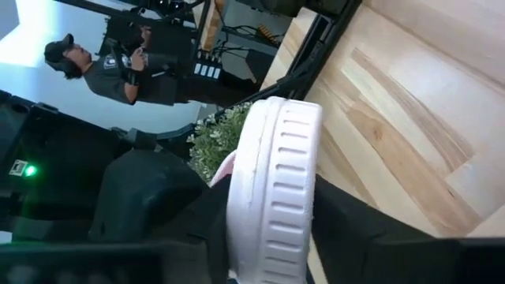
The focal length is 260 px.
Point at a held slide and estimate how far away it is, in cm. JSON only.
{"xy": [271, 196], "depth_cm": 7.9}
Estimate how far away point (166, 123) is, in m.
3.81
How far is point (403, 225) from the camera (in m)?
0.06
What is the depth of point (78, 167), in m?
0.13
